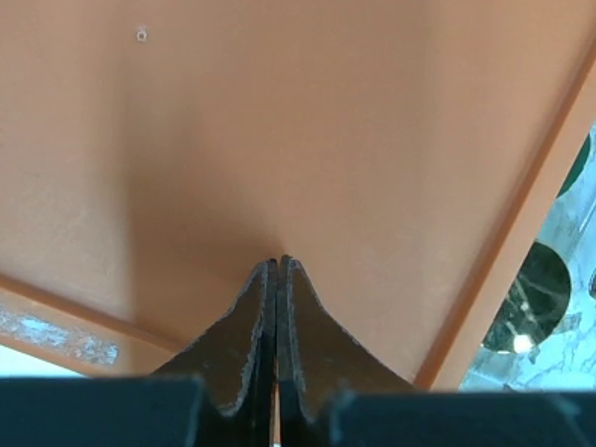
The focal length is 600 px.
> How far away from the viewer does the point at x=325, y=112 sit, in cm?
14.5 centimetres
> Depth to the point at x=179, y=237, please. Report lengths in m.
0.145 metres
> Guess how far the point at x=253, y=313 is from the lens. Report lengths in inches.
4.3 inches
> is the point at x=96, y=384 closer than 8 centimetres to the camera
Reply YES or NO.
YES
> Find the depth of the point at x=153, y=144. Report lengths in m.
0.139 metres
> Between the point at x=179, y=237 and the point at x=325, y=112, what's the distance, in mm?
47 millimetres
